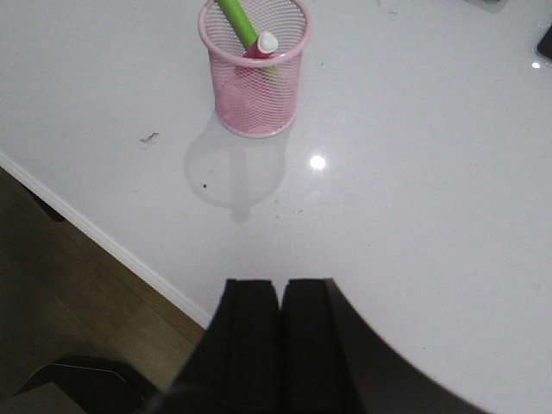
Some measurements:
Measured from the camera, the spot at column 15, row 78 is 16.9 inches away.
From the lens, the spot at column 334, row 147 is about 15.8 inches away.
From the lens, the spot at column 267, row 20 is about 14.7 inches away.
In this image, the depth of the spot at column 374, row 382 is roughly 2.9 inches.
The vector from the spot at column 15, row 78 to the spot at column 374, row 382 has a length of 18.7 inches.
The spot at column 267, row 20 lies at a distance from the spot at column 476, row 111 of about 8.8 inches.
The spot at column 476, row 111 sits deeper in the scene than the spot at column 269, row 272, by 3.3 inches.
